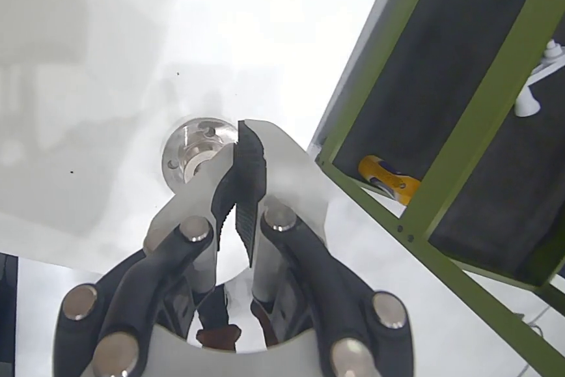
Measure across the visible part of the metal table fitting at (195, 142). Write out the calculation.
Physical size ≈ 4.8 cm
Opposite edges: (162, 172), (221, 120)
Apparent size = sqrt((221 - 162)^2 + (172 - 120)^2) = 79 px
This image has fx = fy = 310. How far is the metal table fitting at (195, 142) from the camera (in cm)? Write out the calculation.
Depth = focal length * physical size / apparent size = 310 * 4.8 / 79 = 18.8 cm
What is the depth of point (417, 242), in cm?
45.3
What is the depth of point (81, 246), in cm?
20.5
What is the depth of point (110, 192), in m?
0.197
